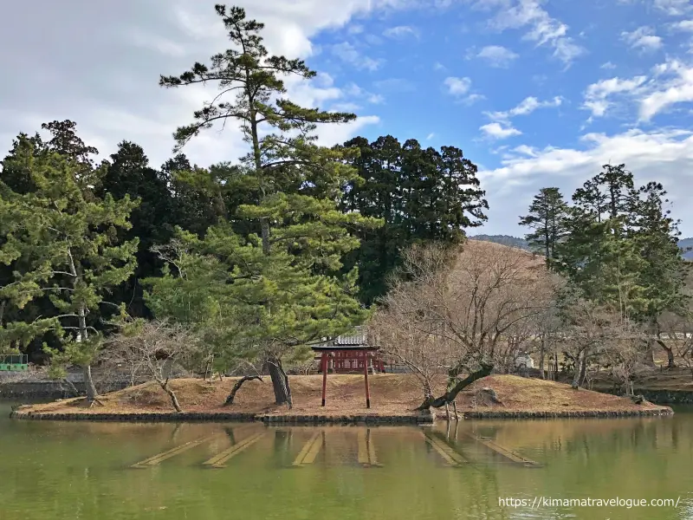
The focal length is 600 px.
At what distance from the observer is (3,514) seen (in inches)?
319

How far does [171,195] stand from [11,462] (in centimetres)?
3080

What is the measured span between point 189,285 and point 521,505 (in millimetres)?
14010

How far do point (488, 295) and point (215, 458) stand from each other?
28.7 feet

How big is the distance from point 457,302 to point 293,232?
35.7 ft

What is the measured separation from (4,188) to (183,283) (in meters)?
15.1

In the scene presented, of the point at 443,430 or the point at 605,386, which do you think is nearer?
the point at 443,430

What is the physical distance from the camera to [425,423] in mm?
18109

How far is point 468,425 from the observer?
18.2m

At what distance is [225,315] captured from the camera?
875 inches

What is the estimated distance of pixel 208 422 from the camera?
19688mm

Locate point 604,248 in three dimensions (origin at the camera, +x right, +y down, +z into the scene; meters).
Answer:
(13.22, -0.60, 30.67)

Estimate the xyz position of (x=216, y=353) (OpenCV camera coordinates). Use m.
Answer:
(-4.34, 3.12, 20.02)

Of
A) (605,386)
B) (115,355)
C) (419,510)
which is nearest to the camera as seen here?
(419,510)

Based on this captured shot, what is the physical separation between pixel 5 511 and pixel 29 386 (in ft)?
86.0

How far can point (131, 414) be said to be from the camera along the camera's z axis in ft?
67.6

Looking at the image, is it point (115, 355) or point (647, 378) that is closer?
point (115, 355)

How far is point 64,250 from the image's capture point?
22.9m

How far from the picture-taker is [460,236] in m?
34.3

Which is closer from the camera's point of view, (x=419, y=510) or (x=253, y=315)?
(x=419, y=510)

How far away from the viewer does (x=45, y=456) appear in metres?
13.2

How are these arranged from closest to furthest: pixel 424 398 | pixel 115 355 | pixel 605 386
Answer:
1. pixel 424 398
2. pixel 115 355
3. pixel 605 386

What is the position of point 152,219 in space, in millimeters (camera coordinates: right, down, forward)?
(-12662, -2634, 39094)
